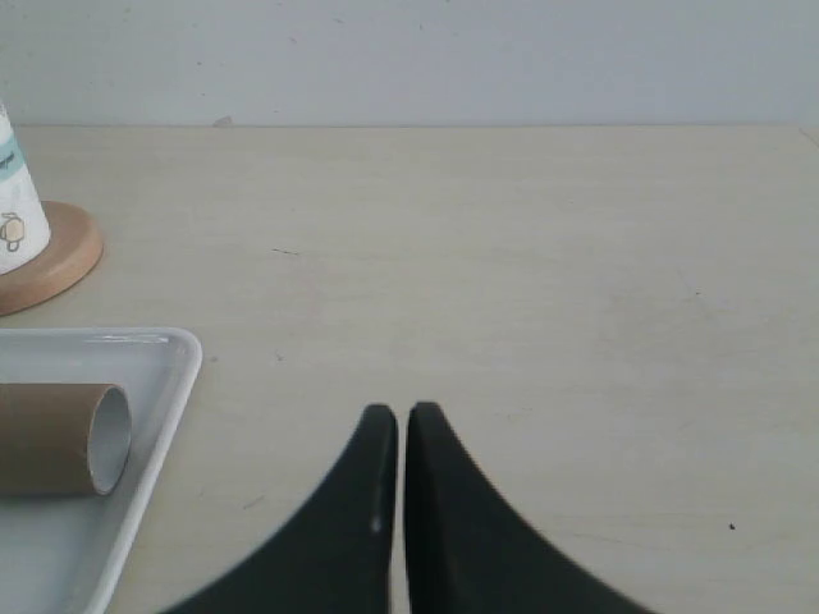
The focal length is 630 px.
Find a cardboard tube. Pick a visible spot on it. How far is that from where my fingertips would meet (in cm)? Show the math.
Where the fingertips would meet: at (404, 449), depth ~ 12.0 cm
Cardboard tube: at (64, 431), depth ~ 28.6 cm
Forward = object depth - fingertip depth = 28.6 - 12.0 = 16.6 cm
Right of the fingertips ~ -15.3 cm
Down from the fingertips ~ 3.6 cm
Distance = sqrt(forward**2 + right**2 + down**2) = sqrt(16.6**2 + (-15.3)**2 + 3.6**2) = 22.9 cm
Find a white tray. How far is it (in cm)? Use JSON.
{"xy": [64, 546], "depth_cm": 28.9}
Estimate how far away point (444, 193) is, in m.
0.55
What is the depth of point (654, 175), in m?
0.57
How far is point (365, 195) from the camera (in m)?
0.55
